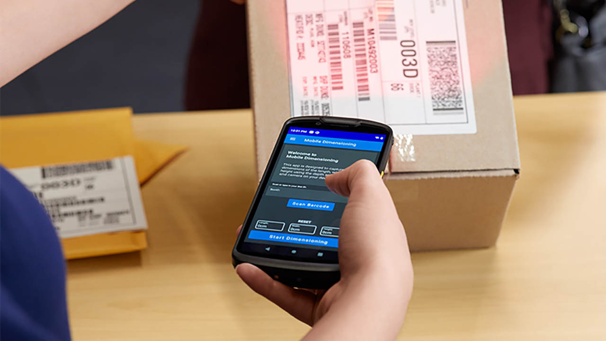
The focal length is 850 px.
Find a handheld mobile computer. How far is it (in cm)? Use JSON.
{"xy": [307, 199], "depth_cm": 59.7}
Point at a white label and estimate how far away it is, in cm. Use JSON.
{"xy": [88, 196], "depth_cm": 74.7}
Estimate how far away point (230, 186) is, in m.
0.778
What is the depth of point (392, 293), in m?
0.502
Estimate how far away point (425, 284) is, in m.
0.685
